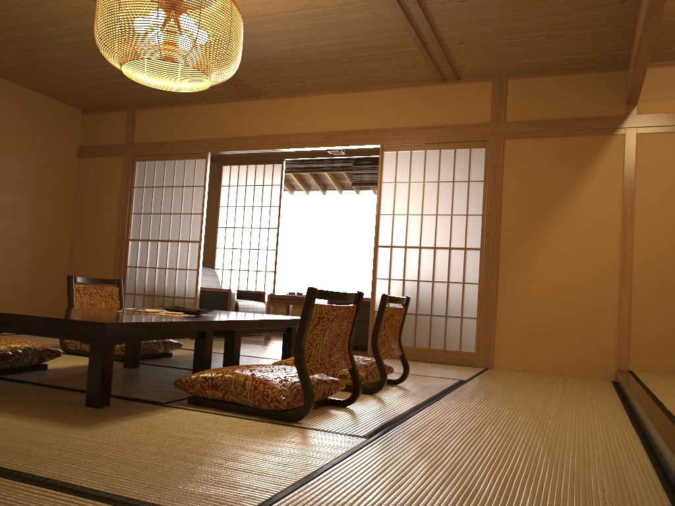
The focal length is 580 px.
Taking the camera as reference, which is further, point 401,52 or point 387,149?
point 387,149

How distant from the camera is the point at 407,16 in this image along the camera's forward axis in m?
4.07

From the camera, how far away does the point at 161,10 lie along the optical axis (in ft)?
10.4

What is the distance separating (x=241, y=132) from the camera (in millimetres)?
5981

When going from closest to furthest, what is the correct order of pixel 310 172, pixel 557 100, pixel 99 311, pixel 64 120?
pixel 99 311
pixel 557 100
pixel 64 120
pixel 310 172

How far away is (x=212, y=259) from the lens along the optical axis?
8.01 metres

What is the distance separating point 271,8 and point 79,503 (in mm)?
3622

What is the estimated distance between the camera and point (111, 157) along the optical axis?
21.7 ft

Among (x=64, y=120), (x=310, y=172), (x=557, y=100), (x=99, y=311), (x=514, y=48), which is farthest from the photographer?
(x=310, y=172)

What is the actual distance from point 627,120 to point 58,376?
14.4 ft

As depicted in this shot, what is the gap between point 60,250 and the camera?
6637mm

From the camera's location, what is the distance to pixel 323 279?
551 inches

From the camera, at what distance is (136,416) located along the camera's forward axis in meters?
2.27

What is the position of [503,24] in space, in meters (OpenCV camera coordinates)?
(1.17, -1.69, 4.11)

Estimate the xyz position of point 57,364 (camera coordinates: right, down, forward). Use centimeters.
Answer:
(-170, 60, 355)

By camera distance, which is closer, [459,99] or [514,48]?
[514,48]

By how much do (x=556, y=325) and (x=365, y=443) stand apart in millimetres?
3119

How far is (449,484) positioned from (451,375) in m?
2.64

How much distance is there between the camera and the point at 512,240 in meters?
4.88

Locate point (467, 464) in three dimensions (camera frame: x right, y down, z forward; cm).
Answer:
(42, 64, 188)

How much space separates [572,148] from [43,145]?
212 inches

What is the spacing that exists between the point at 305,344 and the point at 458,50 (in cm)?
316
